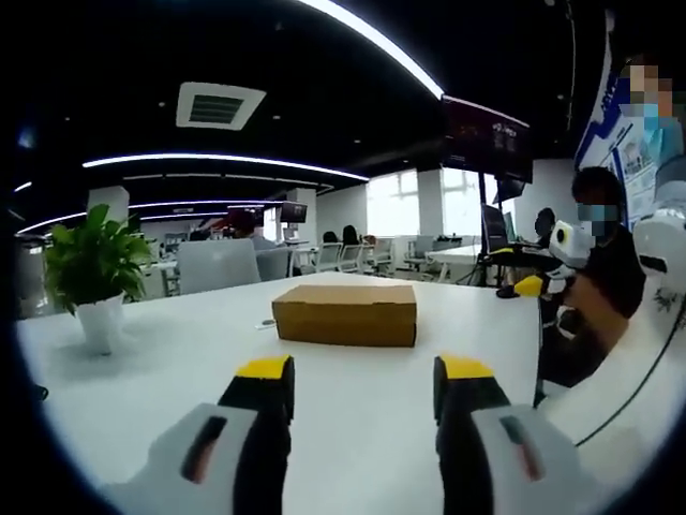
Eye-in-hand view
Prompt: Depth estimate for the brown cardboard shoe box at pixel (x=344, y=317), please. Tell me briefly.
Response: Maybe 429 millimetres.

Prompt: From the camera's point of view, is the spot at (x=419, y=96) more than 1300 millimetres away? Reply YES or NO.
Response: YES

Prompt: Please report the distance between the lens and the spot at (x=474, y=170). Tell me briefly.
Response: Close to 890 millimetres.

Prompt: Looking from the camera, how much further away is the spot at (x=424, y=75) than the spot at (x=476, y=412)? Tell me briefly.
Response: 1577 millimetres.

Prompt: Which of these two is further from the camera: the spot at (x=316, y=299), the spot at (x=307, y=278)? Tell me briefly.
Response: Probably the spot at (x=307, y=278).

